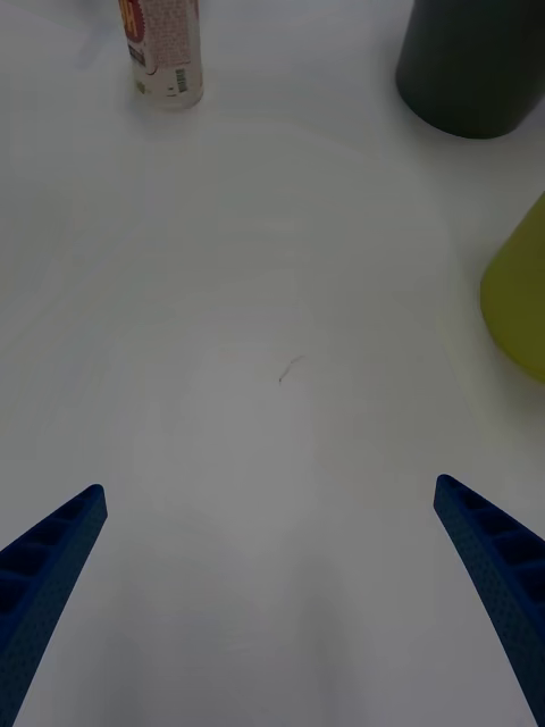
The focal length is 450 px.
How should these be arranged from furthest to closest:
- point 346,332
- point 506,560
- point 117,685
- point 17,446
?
point 346,332 → point 17,446 → point 117,685 → point 506,560

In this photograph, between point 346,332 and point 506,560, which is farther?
point 346,332

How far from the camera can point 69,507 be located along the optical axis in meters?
0.140

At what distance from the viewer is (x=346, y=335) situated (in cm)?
36.4

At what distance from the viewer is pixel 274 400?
13.21 inches

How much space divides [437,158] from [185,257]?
287mm

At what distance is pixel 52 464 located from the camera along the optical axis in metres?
0.298

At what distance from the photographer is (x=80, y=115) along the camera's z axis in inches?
16.34

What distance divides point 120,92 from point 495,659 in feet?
1.851

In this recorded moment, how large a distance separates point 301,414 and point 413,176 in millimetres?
278

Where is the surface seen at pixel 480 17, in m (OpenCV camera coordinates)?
(0.178, -0.292, 0.369)

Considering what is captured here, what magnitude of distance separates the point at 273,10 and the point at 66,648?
641 millimetres

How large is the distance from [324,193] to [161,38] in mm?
188

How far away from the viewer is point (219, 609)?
279 millimetres

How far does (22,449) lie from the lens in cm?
29.9

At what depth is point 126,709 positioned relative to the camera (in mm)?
254

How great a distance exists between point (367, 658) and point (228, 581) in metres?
0.099

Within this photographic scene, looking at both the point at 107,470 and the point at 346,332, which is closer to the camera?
the point at 107,470

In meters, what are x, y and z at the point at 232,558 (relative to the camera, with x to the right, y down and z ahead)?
(-0.023, 0.126, 0.292)

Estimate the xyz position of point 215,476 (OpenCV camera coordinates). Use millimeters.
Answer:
(-37, 76, 311)

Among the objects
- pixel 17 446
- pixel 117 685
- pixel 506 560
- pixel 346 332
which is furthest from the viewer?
pixel 346 332

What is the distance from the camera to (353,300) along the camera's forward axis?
377mm
